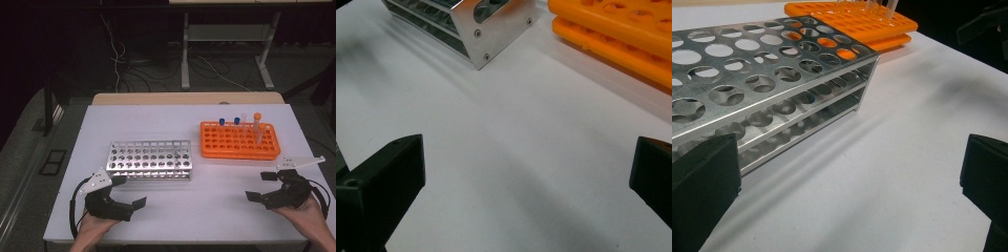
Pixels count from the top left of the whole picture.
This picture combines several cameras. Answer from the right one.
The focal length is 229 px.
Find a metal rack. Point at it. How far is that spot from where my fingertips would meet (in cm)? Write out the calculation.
Where the fingertips would meet: at (849, 141), depth ≈ 11.4 cm
Metal rack: at (737, 83), depth ≈ 14.0 cm
Forward = object depth - fingertip depth = 14.0 - 11.4 = 2.6 cm
Right of the fingertips ≈ -6.6 cm
Down from the fingertips ≈ -3.4 cm
Straight-line distance = sqrt(forward^2 + right^2 + down^2) = sqrt(2.6^2 + (-6.6)^2 + (-3.4)^2) = 7.9 cm
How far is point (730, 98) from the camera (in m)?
0.135
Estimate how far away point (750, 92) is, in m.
0.137
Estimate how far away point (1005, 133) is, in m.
0.318
